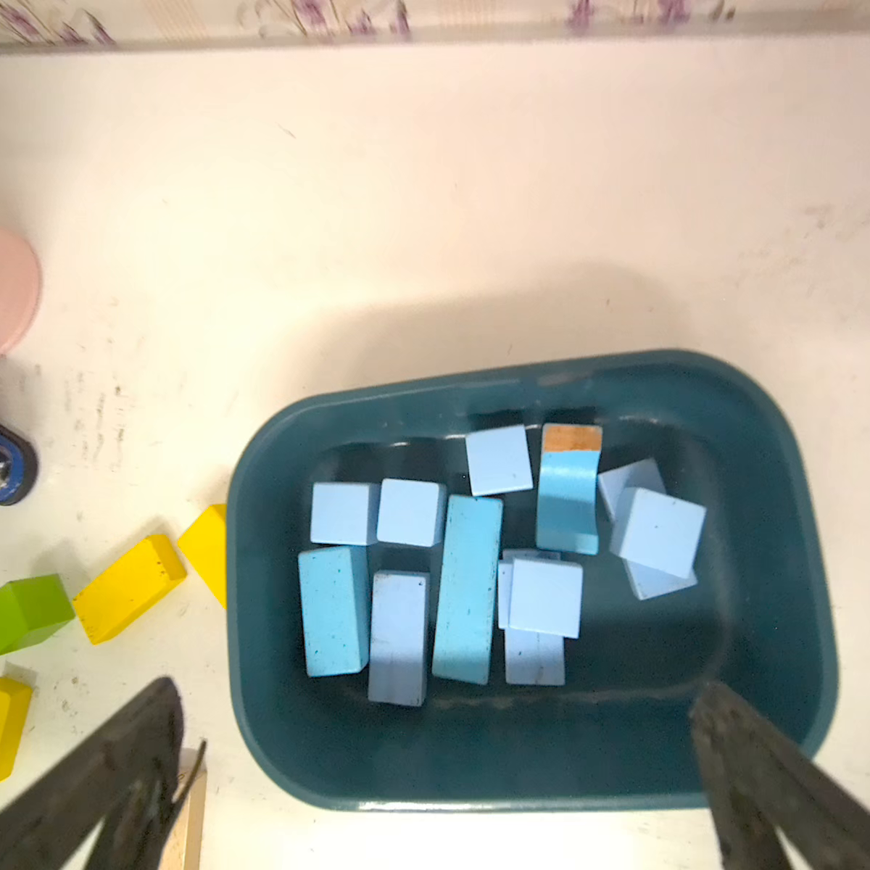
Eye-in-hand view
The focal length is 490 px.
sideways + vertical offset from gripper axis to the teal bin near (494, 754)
2.4 cm to the right, 13.0 cm down
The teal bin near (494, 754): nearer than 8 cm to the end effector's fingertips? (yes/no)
No
